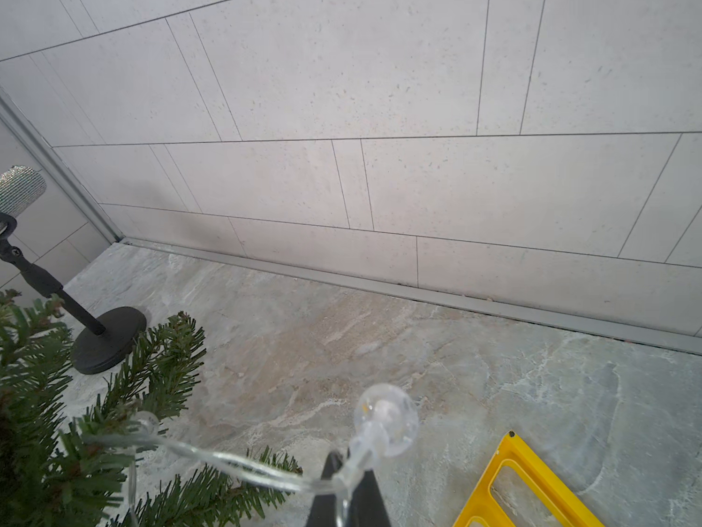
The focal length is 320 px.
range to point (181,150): 19.2 inches
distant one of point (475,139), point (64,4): point (64,4)
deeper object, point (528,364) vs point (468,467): point (528,364)
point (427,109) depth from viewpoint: 12.4 inches
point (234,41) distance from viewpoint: 13.5 inches
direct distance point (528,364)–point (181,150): 21.4 inches
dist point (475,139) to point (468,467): 11.5 inches
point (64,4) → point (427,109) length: 18.0 inches
